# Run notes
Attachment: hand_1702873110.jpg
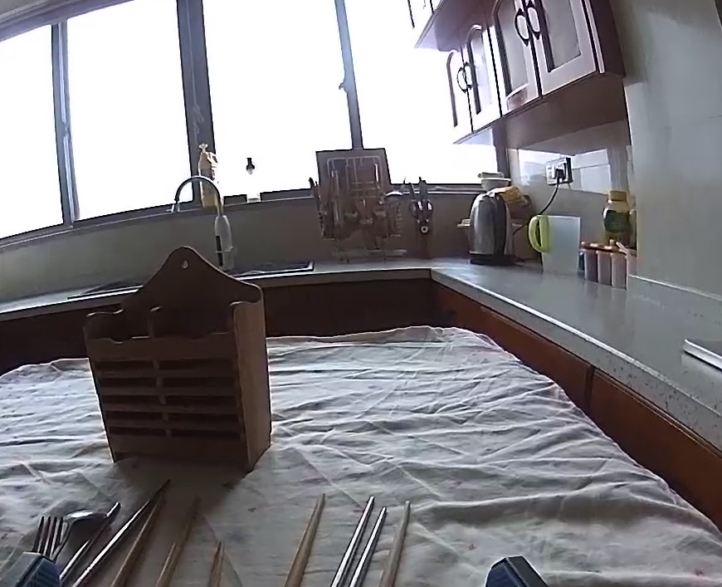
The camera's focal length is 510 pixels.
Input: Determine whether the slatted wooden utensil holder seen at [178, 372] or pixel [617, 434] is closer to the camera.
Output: the slatted wooden utensil holder seen at [178, 372]
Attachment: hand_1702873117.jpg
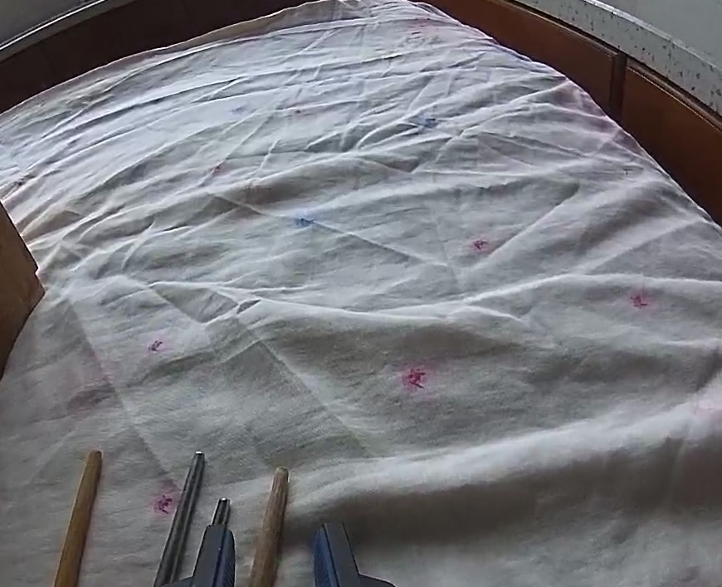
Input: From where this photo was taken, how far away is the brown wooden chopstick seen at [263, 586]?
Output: 109 mm
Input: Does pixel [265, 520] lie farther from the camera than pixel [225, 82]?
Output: no
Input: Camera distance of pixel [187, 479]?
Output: 134 mm
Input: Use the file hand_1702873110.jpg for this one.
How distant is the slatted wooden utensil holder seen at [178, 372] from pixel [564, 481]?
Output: 320 mm
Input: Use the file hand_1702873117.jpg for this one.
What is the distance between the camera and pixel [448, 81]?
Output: 314 mm
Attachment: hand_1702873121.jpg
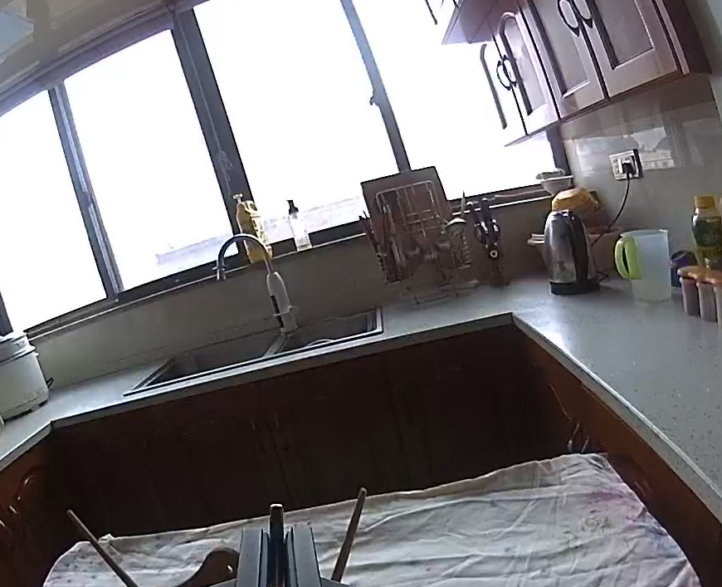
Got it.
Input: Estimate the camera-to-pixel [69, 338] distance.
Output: 1980 mm
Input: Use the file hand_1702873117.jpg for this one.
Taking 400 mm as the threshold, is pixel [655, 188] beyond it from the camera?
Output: no
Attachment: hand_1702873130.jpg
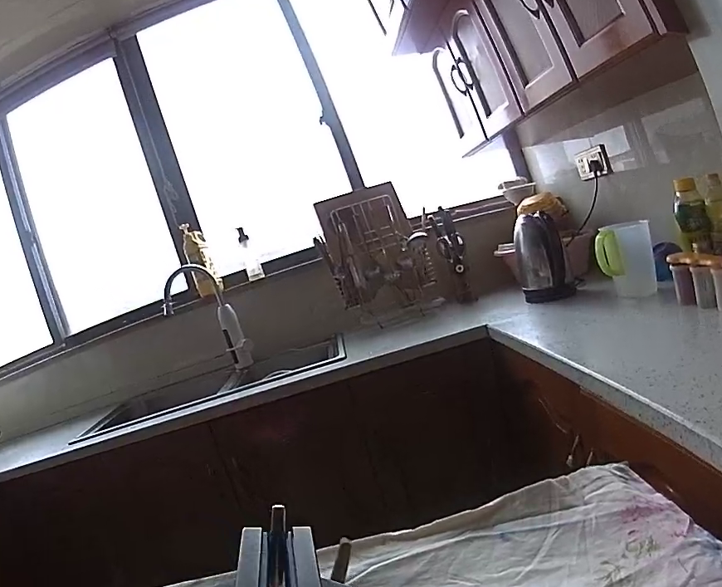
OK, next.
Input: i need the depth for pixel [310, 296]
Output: 1725 mm
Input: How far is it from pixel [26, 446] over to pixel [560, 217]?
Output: 1938 mm
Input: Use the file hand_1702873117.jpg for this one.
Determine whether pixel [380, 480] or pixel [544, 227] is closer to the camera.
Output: pixel [380, 480]
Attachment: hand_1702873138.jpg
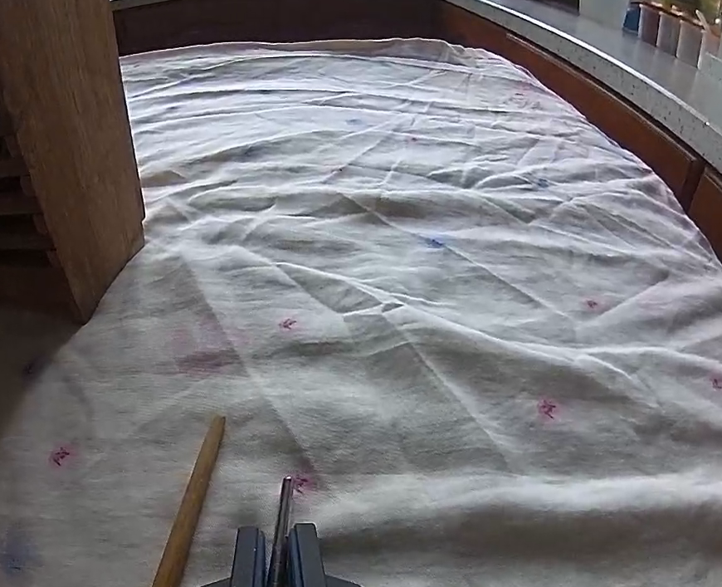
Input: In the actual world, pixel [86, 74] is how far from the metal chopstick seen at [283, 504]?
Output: 160 mm
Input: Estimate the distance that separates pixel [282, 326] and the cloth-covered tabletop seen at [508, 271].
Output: 99 mm
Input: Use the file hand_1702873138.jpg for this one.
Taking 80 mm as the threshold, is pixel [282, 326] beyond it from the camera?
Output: yes
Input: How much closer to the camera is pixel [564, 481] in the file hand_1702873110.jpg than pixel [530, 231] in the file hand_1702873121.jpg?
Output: 1423 mm
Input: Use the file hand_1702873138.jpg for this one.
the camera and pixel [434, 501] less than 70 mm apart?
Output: no
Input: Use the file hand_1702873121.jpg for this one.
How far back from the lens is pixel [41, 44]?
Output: 1755 mm
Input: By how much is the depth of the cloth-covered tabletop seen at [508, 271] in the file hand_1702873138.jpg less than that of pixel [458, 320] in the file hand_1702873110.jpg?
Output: 1033 mm
